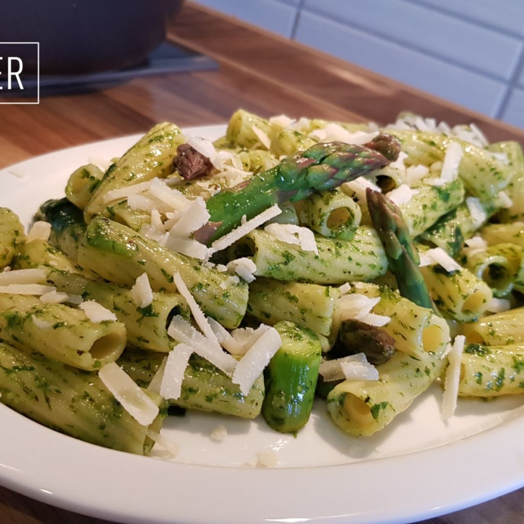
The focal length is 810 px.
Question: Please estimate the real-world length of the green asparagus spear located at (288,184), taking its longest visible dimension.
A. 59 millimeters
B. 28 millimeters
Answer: A.

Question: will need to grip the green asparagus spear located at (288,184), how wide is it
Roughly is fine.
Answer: 12 millimeters.

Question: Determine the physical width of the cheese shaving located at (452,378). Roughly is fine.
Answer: 4 millimeters.

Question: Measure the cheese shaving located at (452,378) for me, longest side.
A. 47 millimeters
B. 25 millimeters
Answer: B.

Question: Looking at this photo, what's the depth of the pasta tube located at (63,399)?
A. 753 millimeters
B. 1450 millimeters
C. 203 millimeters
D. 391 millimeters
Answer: C.

